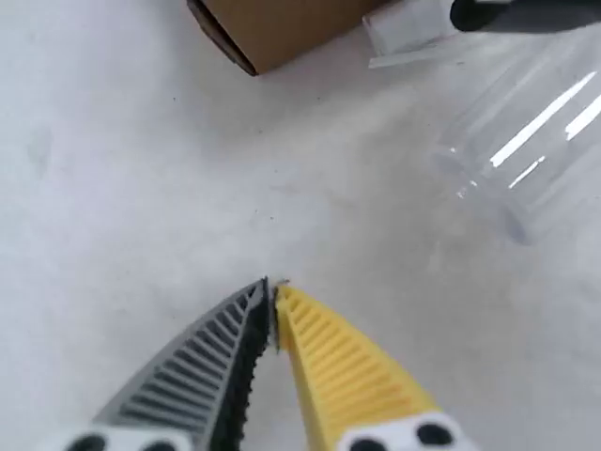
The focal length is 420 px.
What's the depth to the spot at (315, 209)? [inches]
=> It's about 6.6 in away.
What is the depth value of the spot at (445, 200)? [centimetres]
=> Around 15.5 cm.
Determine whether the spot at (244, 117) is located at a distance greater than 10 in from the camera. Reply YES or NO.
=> NO
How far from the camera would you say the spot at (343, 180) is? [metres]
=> 0.167 m, roughly.
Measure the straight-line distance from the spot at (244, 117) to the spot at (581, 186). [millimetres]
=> The distance is about 132 mm.
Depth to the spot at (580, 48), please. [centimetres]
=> Looks like 14.8 cm.
